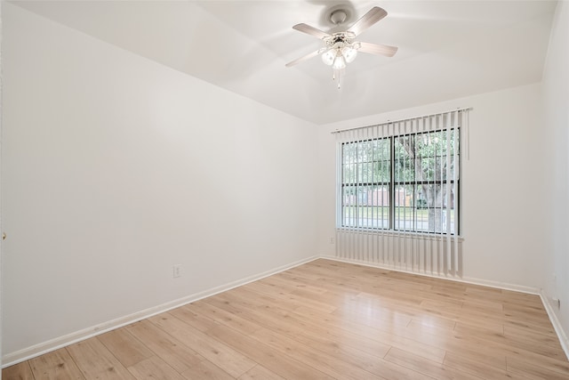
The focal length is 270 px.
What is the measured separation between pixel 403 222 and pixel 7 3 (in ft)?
15.4

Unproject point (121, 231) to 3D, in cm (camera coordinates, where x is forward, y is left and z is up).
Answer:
(246, 147, -38)

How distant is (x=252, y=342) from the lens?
7.14 ft

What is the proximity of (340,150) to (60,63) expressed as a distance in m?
3.83

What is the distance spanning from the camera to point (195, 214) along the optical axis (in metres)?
3.04

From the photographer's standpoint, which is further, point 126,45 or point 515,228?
point 515,228

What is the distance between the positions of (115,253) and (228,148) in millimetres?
1665

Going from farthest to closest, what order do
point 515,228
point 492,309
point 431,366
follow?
point 515,228
point 492,309
point 431,366

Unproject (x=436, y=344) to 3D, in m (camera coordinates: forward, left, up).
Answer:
(2.11, -1.18, -1.19)

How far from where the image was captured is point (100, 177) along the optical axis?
2344mm

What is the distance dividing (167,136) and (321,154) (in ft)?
9.58

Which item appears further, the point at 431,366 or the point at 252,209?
the point at 252,209

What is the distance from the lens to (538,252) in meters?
3.16

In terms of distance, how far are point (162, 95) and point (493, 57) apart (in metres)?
3.43

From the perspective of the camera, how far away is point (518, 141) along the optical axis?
10.8ft

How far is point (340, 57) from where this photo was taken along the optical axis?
93.3 inches

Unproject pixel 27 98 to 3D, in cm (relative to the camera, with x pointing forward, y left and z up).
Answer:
(202, 190, 68)

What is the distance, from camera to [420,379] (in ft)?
5.67

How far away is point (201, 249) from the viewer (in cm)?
309

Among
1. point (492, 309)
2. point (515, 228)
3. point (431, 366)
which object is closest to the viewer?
point (431, 366)

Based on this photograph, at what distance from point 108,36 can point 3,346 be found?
2462mm

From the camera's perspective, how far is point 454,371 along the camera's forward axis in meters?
1.81

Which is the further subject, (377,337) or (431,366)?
(377,337)
